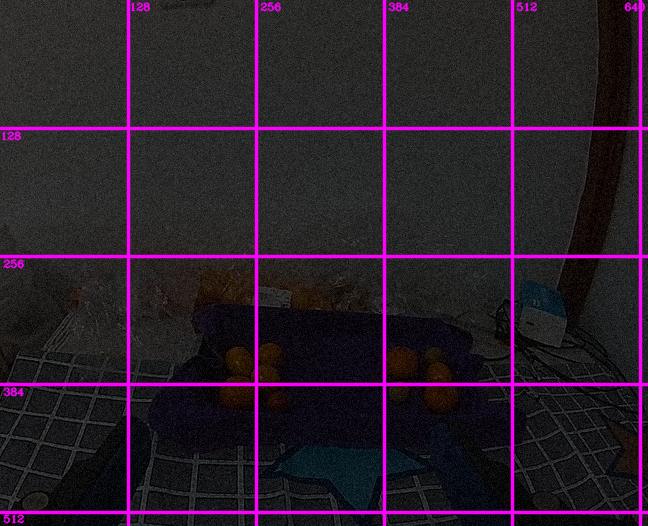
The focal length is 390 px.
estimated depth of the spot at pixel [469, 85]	60.0 cm
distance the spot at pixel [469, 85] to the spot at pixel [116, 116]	59.8 cm
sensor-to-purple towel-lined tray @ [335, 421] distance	34.5 cm
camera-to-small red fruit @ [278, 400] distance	38.1 cm
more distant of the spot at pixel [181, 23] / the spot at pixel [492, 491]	the spot at pixel [181, 23]
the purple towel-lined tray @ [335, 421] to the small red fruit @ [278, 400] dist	6.9 cm
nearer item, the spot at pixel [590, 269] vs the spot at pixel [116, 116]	the spot at pixel [116, 116]
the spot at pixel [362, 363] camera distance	48.5 cm
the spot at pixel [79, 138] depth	54.6 cm
